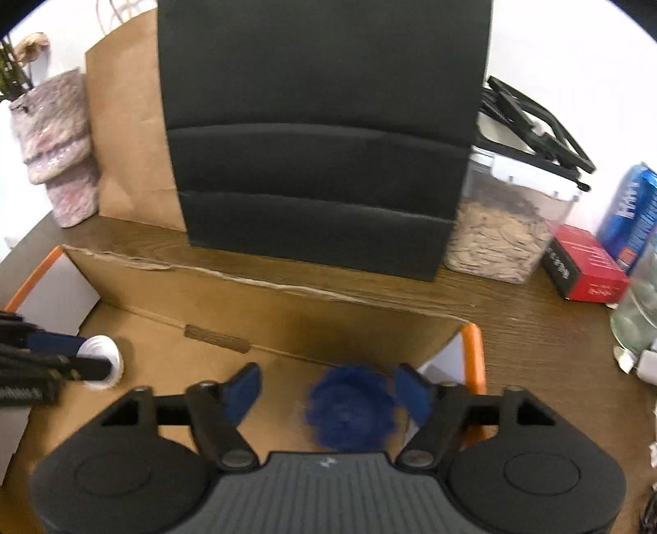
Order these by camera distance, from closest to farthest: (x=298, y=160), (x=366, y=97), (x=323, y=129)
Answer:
(x=366, y=97) < (x=323, y=129) < (x=298, y=160)

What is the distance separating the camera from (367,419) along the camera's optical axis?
0.163 m

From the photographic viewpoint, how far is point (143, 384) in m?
0.189

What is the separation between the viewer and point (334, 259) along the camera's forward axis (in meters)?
0.278

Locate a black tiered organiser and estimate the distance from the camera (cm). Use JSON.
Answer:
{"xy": [320, 136], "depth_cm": 20.0}

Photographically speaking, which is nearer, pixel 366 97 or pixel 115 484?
pixel 115 484

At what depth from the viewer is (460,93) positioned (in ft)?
0.500

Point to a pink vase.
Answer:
(57, 152)

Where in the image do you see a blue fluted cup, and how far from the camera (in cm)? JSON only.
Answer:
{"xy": [349, 411], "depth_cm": 16.5}

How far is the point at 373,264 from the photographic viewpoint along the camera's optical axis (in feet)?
0.895

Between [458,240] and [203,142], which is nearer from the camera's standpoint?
[203,142]

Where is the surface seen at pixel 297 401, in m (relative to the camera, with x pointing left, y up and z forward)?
(0.021, -0.068, 0.188)

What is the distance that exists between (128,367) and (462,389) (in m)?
0.228

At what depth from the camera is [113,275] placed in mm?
201

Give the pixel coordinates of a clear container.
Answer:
[505, 229]

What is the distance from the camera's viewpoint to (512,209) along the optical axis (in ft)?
0.694

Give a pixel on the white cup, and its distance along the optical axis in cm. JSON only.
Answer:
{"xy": [102, 346], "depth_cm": 18.9}

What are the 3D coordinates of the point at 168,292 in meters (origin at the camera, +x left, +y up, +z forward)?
(0.114, 0.003, 0.196)

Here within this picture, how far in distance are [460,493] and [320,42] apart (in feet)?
0.754

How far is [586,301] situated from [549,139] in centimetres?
19.6

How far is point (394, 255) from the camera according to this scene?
26.0 cm

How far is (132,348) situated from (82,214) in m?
0.309
